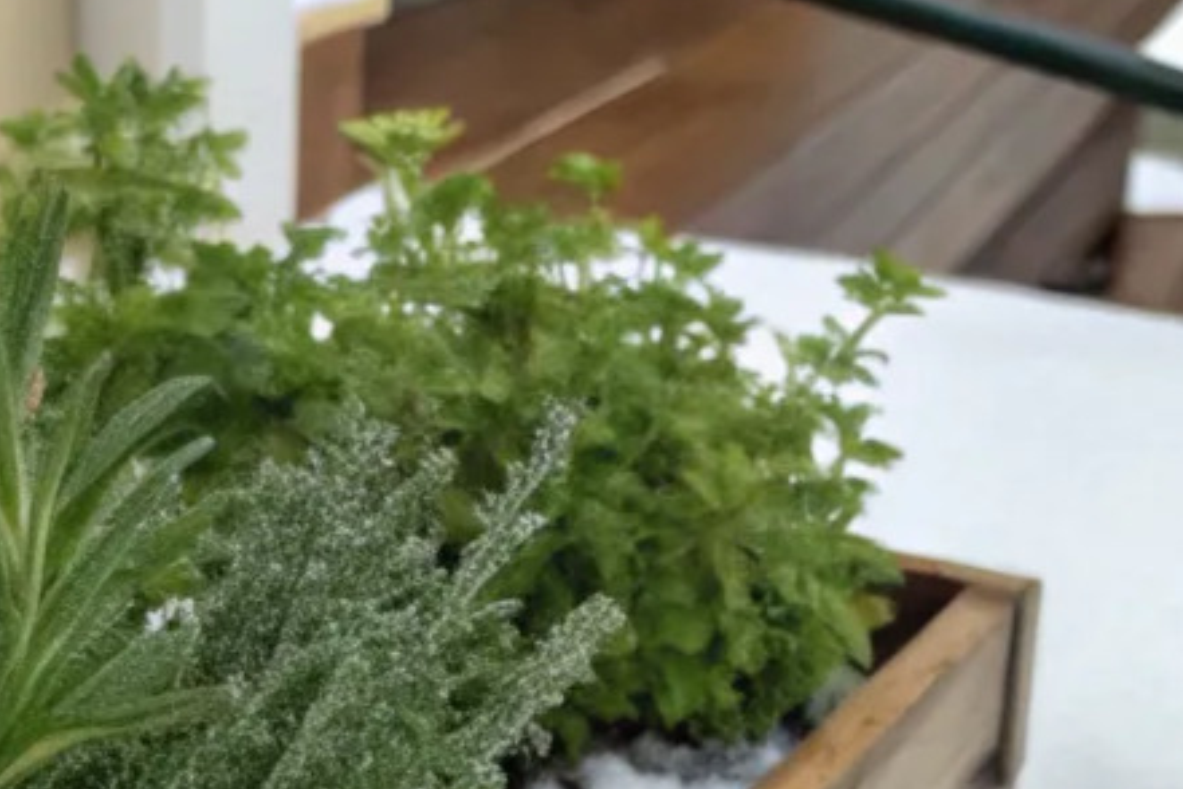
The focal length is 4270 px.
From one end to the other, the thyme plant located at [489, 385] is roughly 1.1 ft.
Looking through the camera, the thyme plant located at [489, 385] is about 4.7 ft away.
